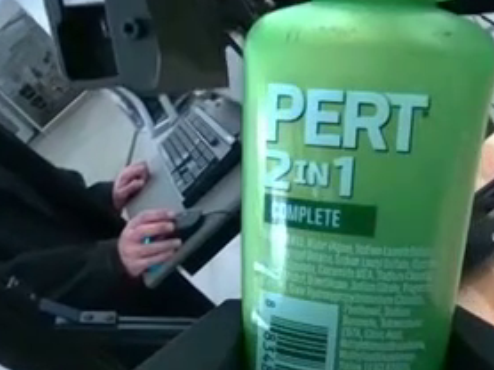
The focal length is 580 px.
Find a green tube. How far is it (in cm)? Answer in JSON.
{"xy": [372, 64], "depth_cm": 7.6}
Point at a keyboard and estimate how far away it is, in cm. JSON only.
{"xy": [201, 153], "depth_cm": 113.9}
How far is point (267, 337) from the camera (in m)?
0.090
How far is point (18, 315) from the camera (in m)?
0.554
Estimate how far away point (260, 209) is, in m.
0.088
